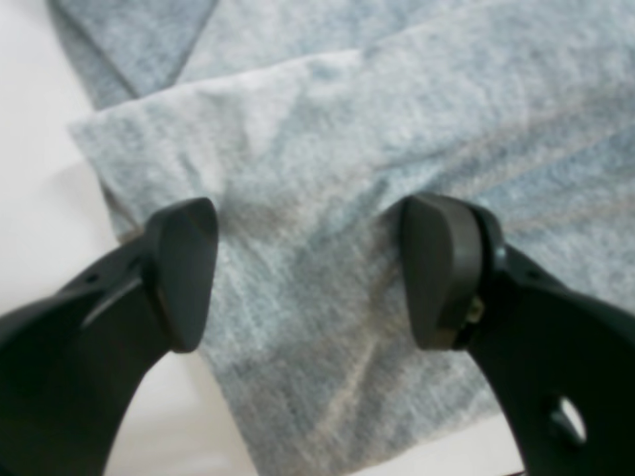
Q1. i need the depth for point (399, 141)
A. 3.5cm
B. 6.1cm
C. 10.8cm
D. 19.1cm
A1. C. 10.8cm

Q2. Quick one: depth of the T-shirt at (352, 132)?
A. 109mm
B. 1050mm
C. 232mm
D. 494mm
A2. A. 109mm

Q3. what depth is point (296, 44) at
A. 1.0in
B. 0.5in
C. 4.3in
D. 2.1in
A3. C. 4.3in

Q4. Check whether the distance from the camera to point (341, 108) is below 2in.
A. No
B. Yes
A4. A. No

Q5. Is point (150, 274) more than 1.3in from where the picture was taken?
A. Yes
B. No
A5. A. Yes

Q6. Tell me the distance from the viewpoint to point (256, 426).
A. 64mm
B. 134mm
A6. B. 134mm

